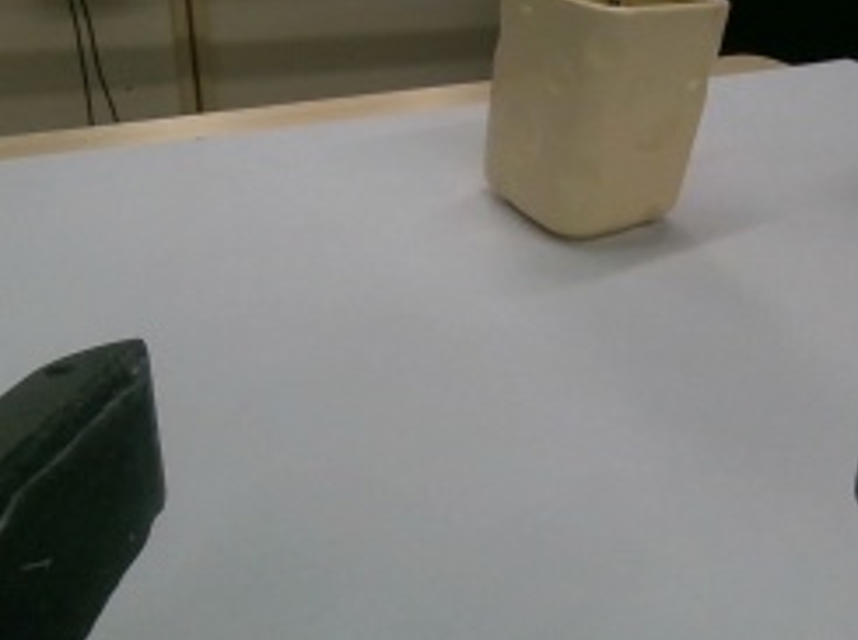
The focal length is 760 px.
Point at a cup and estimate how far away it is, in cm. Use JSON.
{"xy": [600, 71], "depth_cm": 31.3}
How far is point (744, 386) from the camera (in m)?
0.282
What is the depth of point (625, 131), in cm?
33.2
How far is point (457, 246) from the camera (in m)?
0.354
